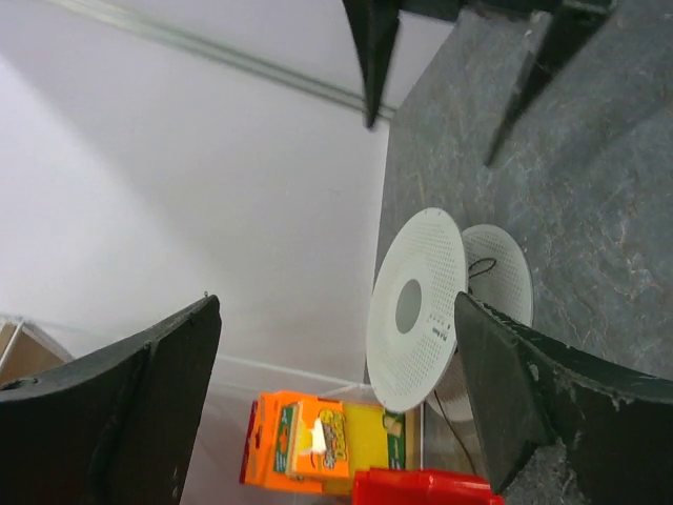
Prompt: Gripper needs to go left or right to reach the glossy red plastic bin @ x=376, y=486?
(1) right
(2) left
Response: 1

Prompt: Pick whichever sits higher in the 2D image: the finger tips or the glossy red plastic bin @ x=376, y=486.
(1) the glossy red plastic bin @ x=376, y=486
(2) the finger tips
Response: 2

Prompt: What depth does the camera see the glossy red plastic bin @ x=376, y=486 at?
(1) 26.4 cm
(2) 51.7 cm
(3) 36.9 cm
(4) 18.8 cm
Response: 3

